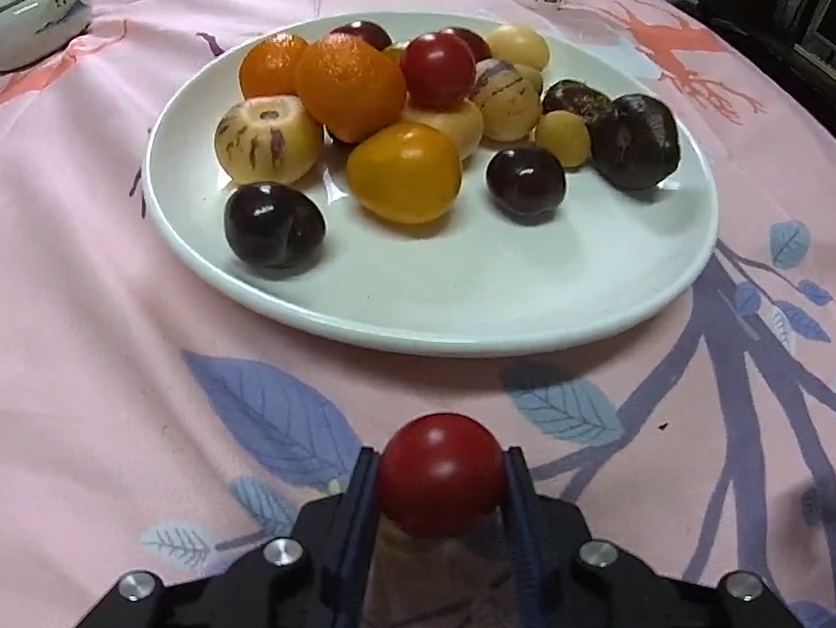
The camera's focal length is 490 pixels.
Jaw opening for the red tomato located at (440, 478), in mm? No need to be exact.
29 mm
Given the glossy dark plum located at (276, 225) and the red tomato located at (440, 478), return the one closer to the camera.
The red tomato
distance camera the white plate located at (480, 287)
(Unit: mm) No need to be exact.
177 mm
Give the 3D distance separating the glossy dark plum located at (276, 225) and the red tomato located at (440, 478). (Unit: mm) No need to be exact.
94 mm
